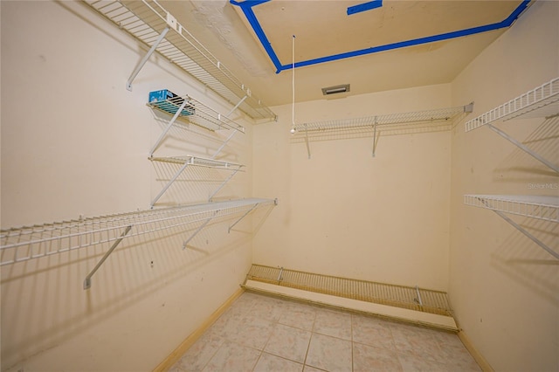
Seen from the camera, the shelf support post @ x=523, y=148 lies at a depth of 88.7 cm.
Seen from the camera, the spot at x=113, y=126 lies at a depth of 96.7 cm.
Seen from the camera, the spot at x=121, y=207 lies at a depth of 99.8 cm.
